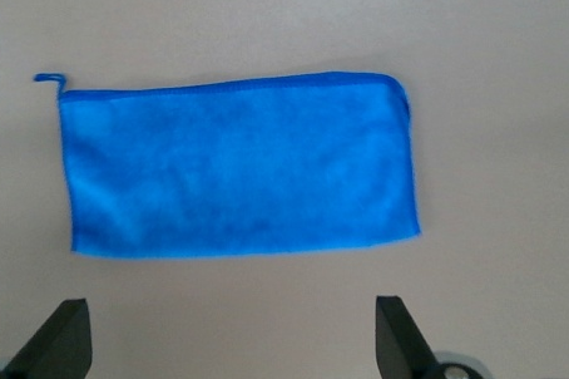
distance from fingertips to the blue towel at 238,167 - 246 millimetres
